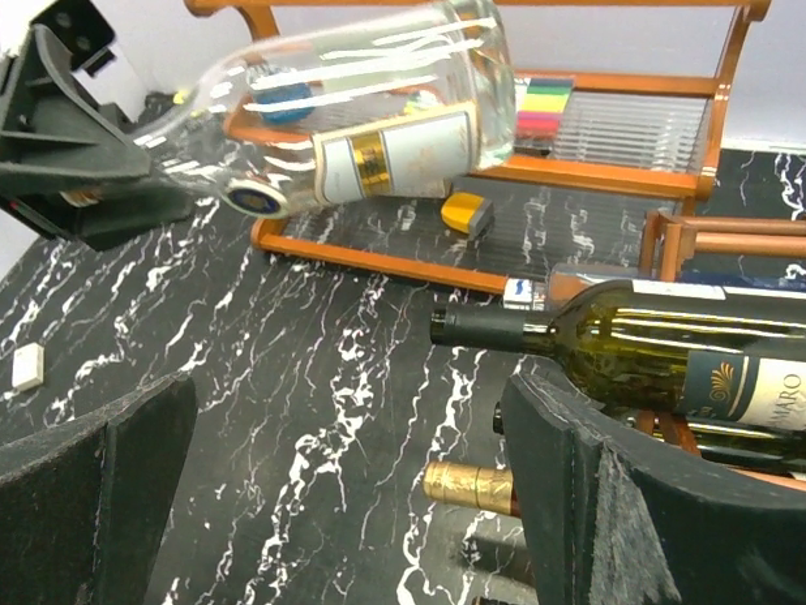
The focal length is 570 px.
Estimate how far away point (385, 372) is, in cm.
60.8
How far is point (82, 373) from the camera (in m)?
0.70
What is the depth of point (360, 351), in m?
0.63
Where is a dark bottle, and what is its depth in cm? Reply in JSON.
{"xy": [775, 359], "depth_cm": 27.9}
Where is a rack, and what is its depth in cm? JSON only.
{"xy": [641, 131], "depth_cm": 51.4}
